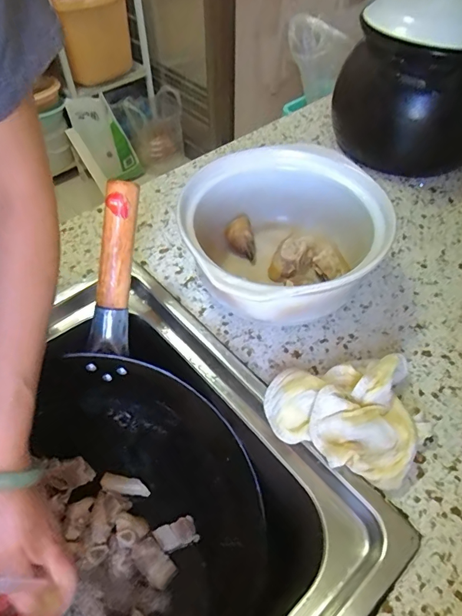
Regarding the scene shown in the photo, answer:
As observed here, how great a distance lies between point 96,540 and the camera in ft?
1.517

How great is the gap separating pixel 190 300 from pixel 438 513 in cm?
29.9

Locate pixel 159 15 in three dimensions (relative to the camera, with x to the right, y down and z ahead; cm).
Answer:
(-27.5, -112.4, 161.6)

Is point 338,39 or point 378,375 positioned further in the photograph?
point 338,39

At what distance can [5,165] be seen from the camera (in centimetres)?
30.3

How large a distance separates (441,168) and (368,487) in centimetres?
46.0

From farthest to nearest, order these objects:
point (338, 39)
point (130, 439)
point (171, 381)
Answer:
point (338, 39) → point (130, 439) → point (171, 381)

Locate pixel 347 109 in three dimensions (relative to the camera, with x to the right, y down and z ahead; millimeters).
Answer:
(166, -283, 599)

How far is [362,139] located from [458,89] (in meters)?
0.135

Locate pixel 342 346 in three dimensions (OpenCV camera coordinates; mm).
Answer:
(113, 39, 426)

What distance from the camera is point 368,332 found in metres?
0.438

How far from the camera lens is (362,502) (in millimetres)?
331

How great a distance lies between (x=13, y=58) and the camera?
0.248m

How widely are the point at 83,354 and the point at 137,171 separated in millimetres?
1521

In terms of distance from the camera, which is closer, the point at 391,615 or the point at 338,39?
the point at 391,615

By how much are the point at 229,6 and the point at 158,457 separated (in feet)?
4.715

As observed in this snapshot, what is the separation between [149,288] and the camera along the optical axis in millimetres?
468

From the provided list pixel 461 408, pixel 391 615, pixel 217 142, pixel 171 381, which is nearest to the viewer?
pixel 391 615

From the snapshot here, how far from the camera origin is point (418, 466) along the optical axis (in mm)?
353

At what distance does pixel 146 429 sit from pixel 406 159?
1.651 ft

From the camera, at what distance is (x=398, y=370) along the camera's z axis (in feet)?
1.263

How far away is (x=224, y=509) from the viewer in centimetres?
45.4
